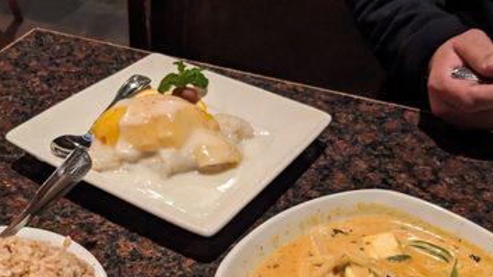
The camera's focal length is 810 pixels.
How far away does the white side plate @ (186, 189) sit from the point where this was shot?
Approx. 0.619 m
